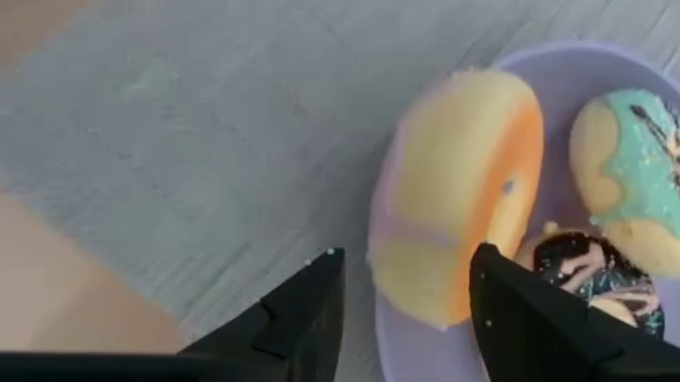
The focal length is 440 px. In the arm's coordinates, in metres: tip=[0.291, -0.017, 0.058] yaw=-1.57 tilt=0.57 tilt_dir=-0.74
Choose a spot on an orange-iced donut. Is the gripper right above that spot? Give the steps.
Orange-iced donut: pixel (459, 207)
Going straight down, the gripper lands at: (369, 262)
Offset right in the picture: about 0.018 m
Offset up in the picture: about 0.015 m
Picture right, in the arm's axes = (cos(yaw), sin(yaw)) = (cos(-1.57), sin(-1.57)) = (0.001, -1.000)
Picture up, in the arm's axes = (-sin(yaw), cos(yaw)) = (1.000, 0.001)
Move = offset right * picture right + offset up * picture up = 0.018 * (0.001, -1.000) + 0.015 * (1.000, 0.001) = (0.015, -0.018) m
Goal = tip + move = (0.291, -0.017) + (0.015, -0.018) = (0.306, -0.035) m
Distance to move = sqrt(0.015^2 + (-0.018)^2) = 0.023 m
Lined up (within 0.02 m)? 0.023 >= 0.02, so no
